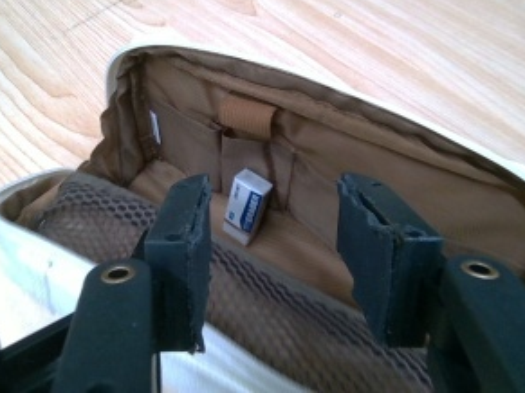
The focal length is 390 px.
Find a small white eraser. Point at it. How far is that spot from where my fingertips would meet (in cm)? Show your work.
Where the fingertips would meet: at (273, 199), depth: about 11.2 cm
Small white eraser: at (249, 190), depth: about 19.7 cm
Forward = object depth - fingertip depth = 19.7 - 11.2 = 8.5 cm
Right of the fingertips: about -0.5 cm
Down from the fingertips: about 0.0 cm
Distance = sqrt(forward^2 + right^2 + down^2) = sqrt(8.5^2 + (-0.5)^2 + 0.0^2) = 8.5 cm
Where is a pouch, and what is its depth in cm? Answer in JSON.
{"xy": [213, 112], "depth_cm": 18.4}
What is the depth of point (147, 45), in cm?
16.6
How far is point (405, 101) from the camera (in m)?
0.28
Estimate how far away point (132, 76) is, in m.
0.19
